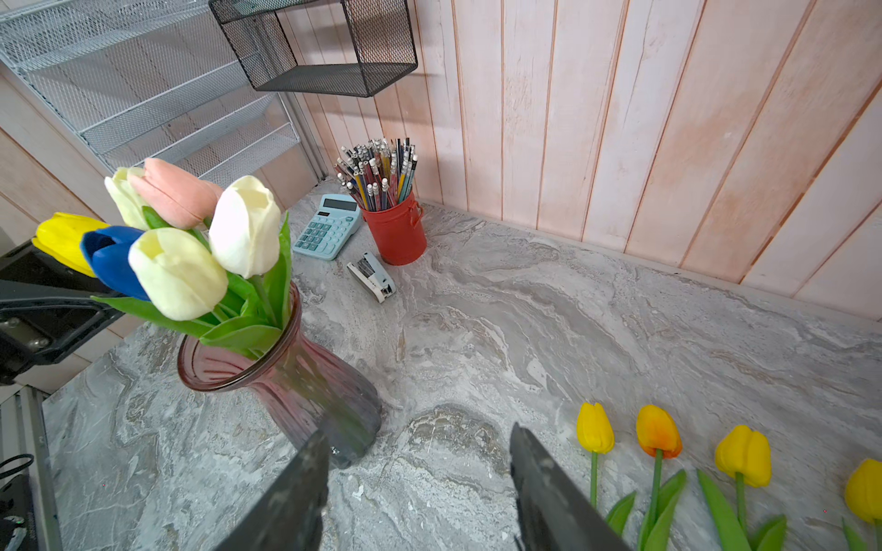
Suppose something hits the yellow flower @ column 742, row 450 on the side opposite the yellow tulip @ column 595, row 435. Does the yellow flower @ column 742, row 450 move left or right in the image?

Left.

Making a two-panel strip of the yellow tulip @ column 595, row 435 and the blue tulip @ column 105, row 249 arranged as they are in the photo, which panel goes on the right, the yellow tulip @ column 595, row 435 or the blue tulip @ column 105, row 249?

The yellow tulip.

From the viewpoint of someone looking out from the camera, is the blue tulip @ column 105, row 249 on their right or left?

Left.

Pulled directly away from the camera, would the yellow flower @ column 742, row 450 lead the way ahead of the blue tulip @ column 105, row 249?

Yes.

